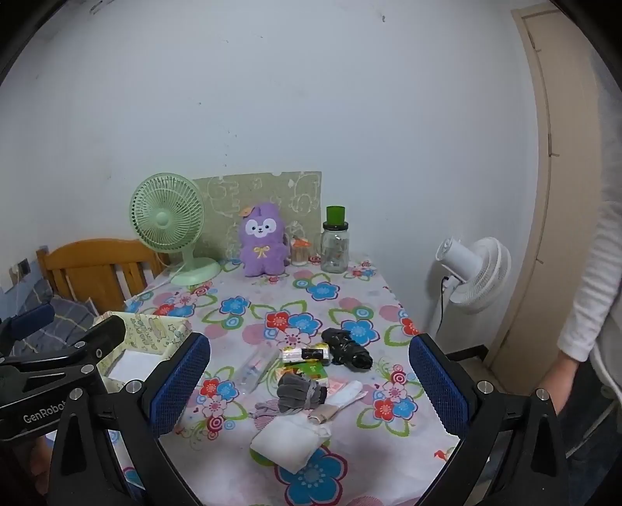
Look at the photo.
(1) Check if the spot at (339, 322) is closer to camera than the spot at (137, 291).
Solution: yes
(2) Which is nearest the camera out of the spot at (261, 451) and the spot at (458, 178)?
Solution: the spot at (261, 451)
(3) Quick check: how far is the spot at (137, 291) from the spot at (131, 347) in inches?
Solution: 22.4 in
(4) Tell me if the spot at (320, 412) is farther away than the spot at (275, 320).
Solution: no
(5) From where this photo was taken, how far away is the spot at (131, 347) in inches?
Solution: 13.8 in
